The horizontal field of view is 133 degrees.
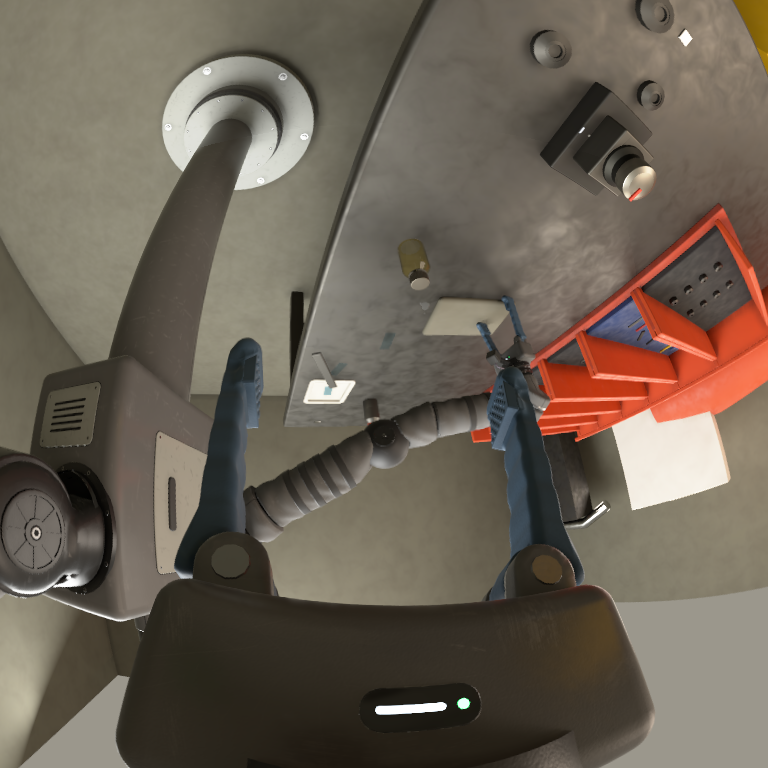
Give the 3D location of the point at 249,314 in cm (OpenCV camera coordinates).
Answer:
(-80.1, -41.4, 183.7)

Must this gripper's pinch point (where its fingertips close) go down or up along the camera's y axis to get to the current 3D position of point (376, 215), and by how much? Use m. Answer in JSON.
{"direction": "up", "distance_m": 0.284}

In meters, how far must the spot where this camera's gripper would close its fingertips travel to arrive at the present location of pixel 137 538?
0.29

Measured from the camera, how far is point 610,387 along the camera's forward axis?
4.017ft

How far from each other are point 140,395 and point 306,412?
107.0cm

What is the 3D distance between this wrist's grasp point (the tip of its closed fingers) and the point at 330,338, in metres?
0.71

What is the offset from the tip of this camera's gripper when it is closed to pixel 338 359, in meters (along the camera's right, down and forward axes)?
(-0.133, -0.069, 0.797)

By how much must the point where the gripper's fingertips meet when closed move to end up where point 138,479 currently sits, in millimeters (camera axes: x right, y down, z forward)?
(-246, 100, 85)

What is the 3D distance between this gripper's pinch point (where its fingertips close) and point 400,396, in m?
1.15

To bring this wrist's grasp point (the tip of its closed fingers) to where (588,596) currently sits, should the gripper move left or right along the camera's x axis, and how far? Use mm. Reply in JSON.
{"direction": "right", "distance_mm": 46}

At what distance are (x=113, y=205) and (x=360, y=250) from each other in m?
1.26

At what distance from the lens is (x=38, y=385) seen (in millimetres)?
1258

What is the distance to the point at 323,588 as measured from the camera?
2.38 m

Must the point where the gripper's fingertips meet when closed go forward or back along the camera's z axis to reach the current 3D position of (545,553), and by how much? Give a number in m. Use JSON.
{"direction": "back", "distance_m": 0.104}

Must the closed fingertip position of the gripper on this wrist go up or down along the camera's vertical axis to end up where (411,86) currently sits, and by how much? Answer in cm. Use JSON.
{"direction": "up", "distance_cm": 38.3}

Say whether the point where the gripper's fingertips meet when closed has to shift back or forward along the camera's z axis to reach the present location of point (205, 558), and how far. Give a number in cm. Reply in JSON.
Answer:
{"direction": "back", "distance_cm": 11.7}

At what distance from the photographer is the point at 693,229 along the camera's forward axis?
51.9cm

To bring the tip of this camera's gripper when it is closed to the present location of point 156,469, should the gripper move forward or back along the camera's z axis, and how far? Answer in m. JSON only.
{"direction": "forward", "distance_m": 0.119}

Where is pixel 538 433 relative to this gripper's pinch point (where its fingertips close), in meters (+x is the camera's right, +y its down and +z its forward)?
(0.067, 0.024, -0.049)

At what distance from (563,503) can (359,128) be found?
2.94 m
